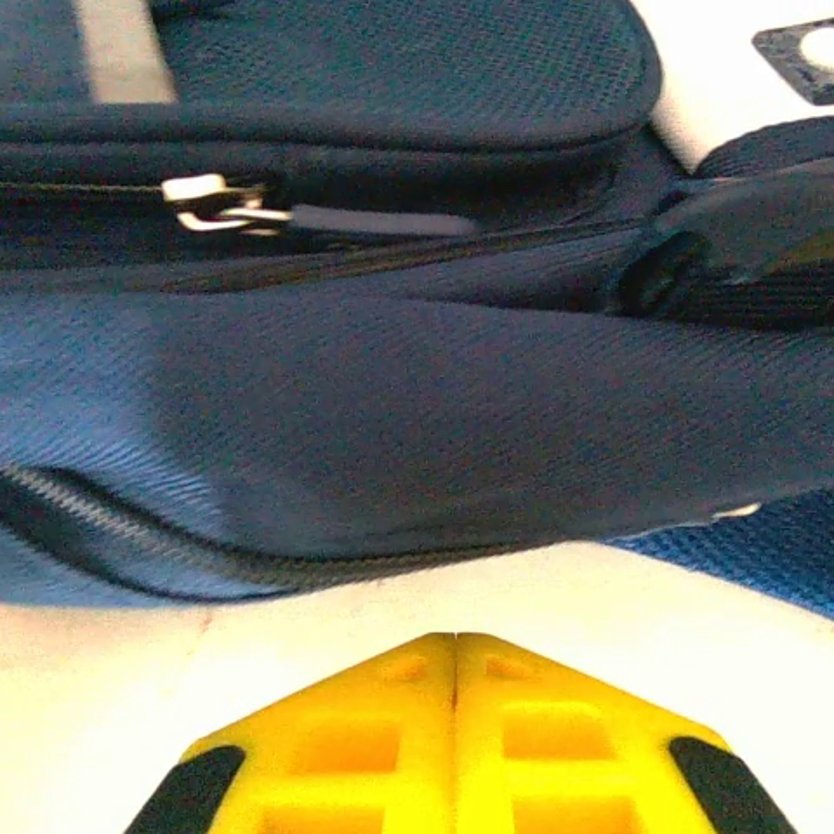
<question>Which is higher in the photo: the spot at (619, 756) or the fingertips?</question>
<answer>the fingertips</answer>
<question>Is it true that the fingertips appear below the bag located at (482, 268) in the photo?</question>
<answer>yes</answer>
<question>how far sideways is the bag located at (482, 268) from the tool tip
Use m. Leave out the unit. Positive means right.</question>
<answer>+0.003</answer>
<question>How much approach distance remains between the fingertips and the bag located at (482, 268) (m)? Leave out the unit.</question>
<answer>0.027</answer>
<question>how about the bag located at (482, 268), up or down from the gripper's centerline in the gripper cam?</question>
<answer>up</answer>
